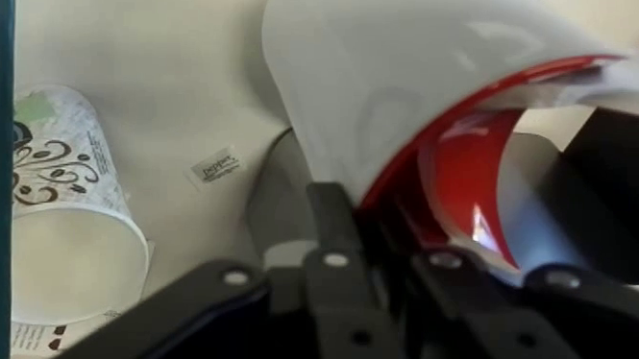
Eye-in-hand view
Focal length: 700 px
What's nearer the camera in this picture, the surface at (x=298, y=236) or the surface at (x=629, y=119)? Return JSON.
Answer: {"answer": "surface at (x=298, y=236)"}
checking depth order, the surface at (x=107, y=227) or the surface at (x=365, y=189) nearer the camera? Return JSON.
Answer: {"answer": "surface at (x=365, y=189)"}
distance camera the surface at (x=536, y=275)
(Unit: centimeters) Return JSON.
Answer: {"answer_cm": 12.9}
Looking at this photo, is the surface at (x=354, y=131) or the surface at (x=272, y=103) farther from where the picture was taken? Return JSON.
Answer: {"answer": "surface at (x=272, y=103)"}
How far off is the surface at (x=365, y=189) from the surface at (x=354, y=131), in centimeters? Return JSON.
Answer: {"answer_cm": 1.7}
